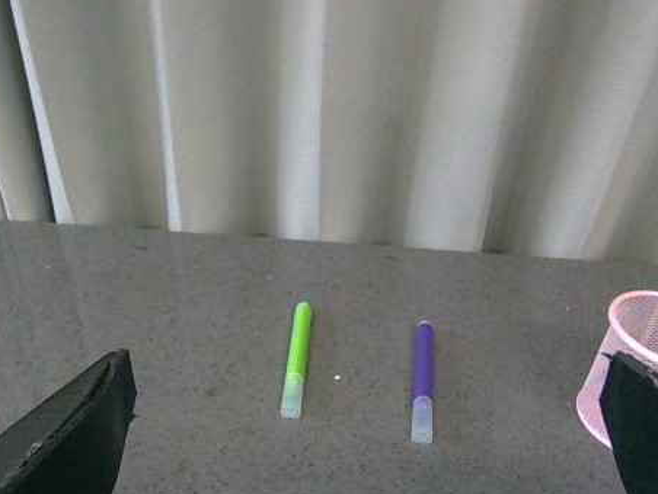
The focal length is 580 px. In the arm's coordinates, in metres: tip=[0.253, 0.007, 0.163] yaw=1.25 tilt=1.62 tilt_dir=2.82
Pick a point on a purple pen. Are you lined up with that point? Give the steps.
Purple pen: at (421, 418)
Where the gripper would land if it went straight down: below the picture
Error right in the picture ≈ 0.085 m
Error up in the picture ≈ 0.256 m
Picture right, in the arm's axes = (cos(yaw), sin(yaw)) = (cos(1.25), sin(1.25)) = (0.315, 0.949)
Picture up, in the arm's axes = (-sin(yaw), cos(yaw)) = (-0.949, 0.315)
Move = error right · picture right + error up · picture up = 0.085 · (0.315, 0.949) + 0.256 · (-0.949, 0.315) = (-0.216, 0.161) m
Target = tip + move = (0.253, 0.007) + (-0.216, 0.161) = (0.037, 0.168) m
Length of the move = √((-0.216)² + 0.161²) = 0.269 m
Lined up (within 0.02 m)? 0.269 ≥ 0.02, so no
